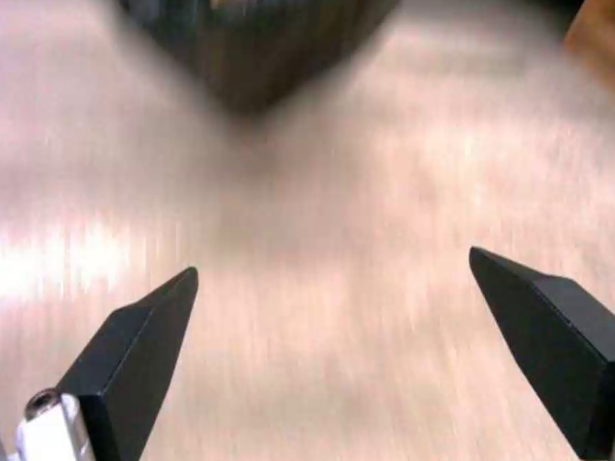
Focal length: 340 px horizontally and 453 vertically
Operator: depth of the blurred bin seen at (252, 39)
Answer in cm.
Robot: About 25.6 cm.
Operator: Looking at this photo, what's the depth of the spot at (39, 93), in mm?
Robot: About 419 mm.
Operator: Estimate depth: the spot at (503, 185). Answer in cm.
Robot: About 50.9 cm.
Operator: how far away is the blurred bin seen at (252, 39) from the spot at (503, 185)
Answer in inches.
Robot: About 16.6 in.
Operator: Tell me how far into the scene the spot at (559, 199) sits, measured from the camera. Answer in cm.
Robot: About 51.8 cm.
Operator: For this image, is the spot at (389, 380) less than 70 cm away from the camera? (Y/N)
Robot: Y.
